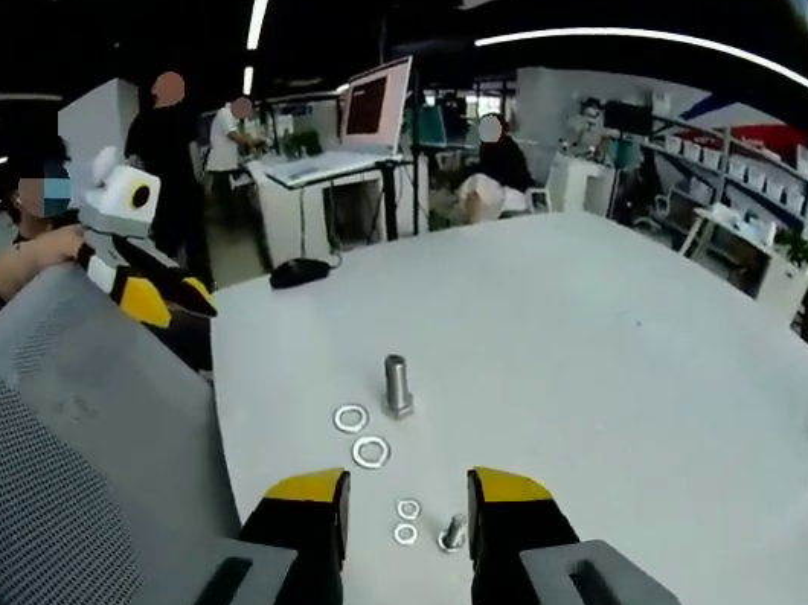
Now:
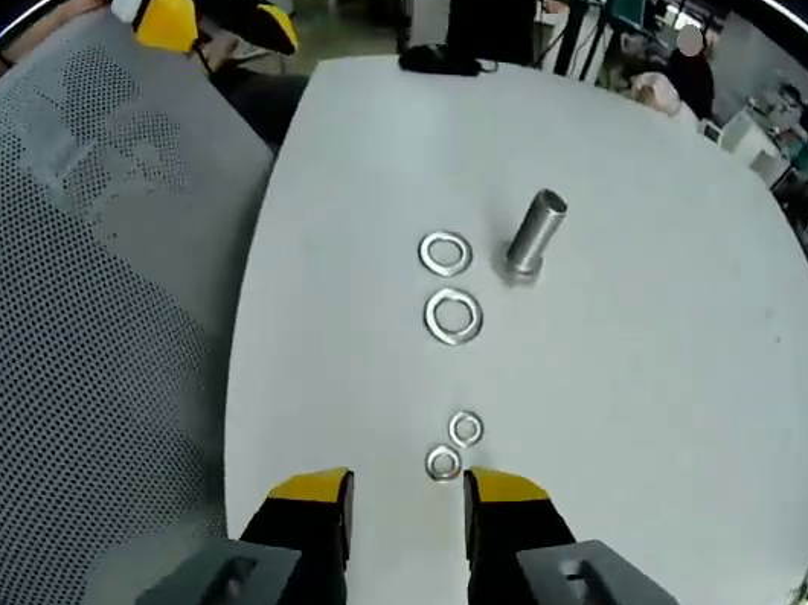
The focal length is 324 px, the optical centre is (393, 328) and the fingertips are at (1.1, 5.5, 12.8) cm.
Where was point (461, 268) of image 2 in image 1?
[364, 423]
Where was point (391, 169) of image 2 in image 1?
[294, 375]
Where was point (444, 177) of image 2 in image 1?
[330, 368]
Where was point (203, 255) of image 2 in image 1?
[189, 467]
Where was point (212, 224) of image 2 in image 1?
[187, 445]
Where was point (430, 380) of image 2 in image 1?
[374, 492]
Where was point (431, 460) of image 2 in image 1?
[397, 534]
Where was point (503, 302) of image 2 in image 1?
[399, 431]
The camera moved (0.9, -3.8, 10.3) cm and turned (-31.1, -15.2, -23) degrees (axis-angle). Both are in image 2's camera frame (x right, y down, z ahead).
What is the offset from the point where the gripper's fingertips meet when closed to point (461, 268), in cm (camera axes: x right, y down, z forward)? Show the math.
Match in image 1: (364, 423)
Lens distortion: too large to triangulate
Estimated depth ~ 20.4 cm
Right of the camera ~ 4.4 cm
Down from the camera ~ -3.9 cm
From the fingertips = (right, down, depth) - fingertips = (4.4, -3.9, 20.4) - (1.1, 5.5, 12.8) = (3.3, -9.4, 7.6) cm
Between the fingers? no
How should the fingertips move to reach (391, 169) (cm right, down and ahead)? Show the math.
Match in image 1: (294, 375)
Lens distortion: too large to triangulate
Estimated depth ~ 24.5 cm
Right of the camera ~ -0.2 cm
Down from the camera ~ -13.2 cm
From the fingertips = (right, down, depth) - fingertips = (-0.2, -13.2, 24.5) - (1.1, 5.5, 12.8) = (-1.3, -18.7, 11.7) cm
Between the fingers? no
